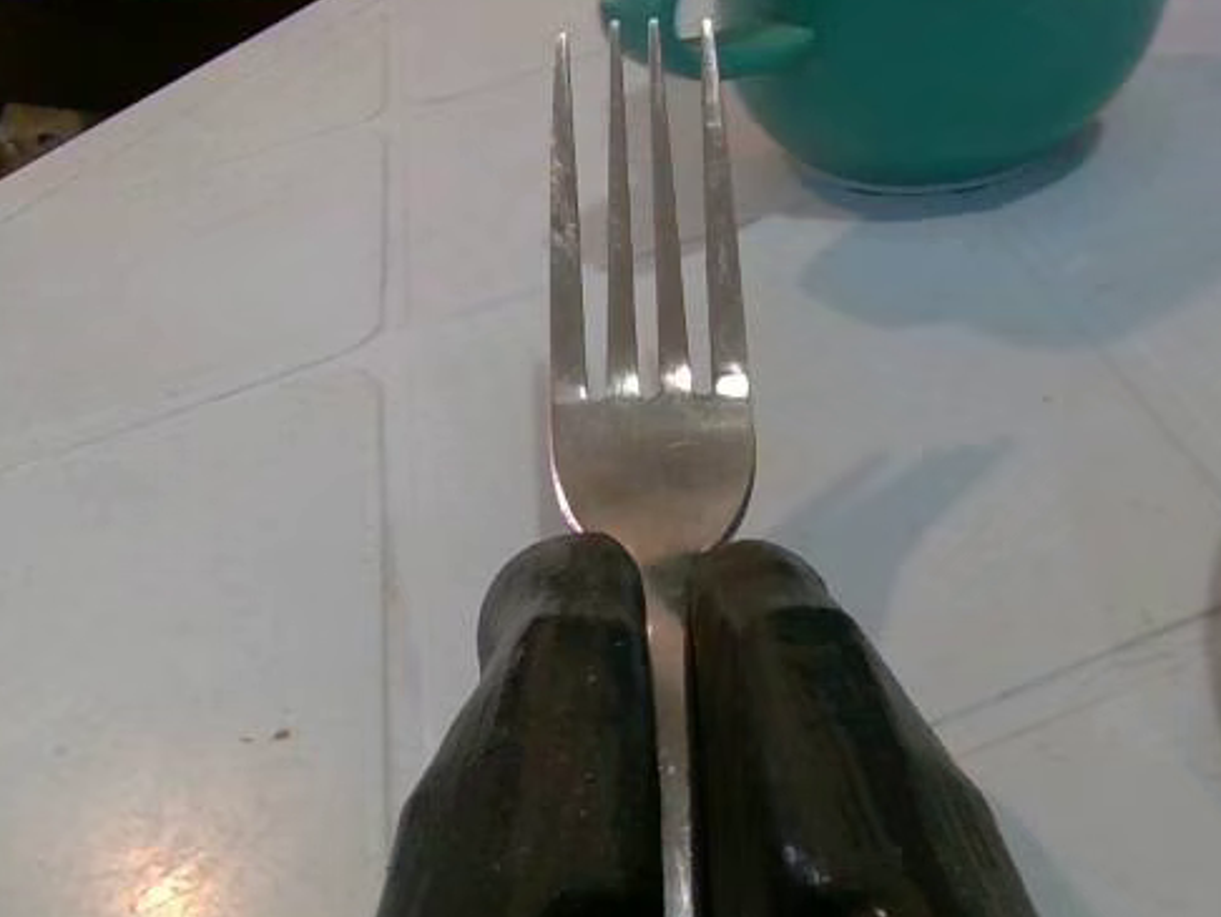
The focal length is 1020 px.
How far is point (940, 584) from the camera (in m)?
0.12
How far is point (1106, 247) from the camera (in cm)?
15.3
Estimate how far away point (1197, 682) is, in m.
0.10
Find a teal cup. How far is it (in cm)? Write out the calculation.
Position in the image: (893, 74)
Edges: (724, 75), (1129, 75)
Apparent span = 1129 - 724 = 405 px
Real span ≈ 6.1 cm
Distance = focal length * real span / apparent span = 1020 * 6.1 / 405 = 15.4 cm
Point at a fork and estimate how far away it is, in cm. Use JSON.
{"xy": [654, 445], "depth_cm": 13.0}
